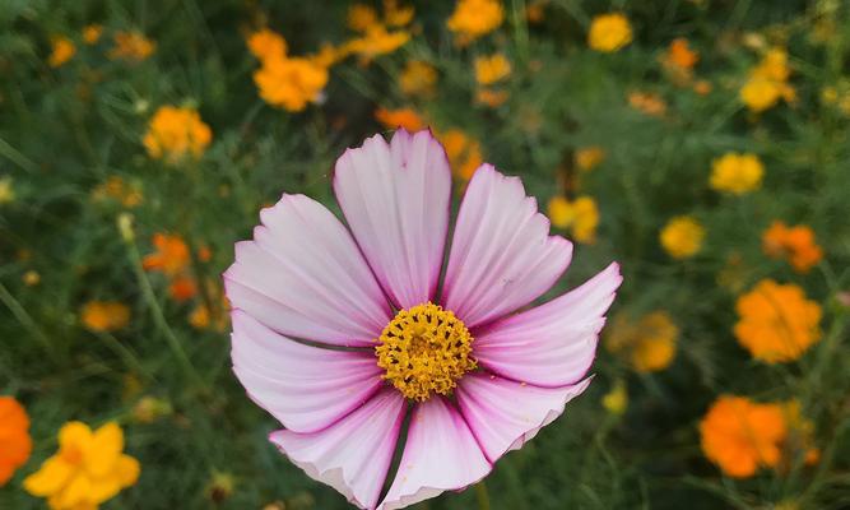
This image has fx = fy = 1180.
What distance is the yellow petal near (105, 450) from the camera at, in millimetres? roughly 398 mm
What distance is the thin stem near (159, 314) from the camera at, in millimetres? roughly 405 mm
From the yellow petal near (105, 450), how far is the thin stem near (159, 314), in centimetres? roughly 4.9 cm
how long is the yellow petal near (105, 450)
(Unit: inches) roughly 0.8 in
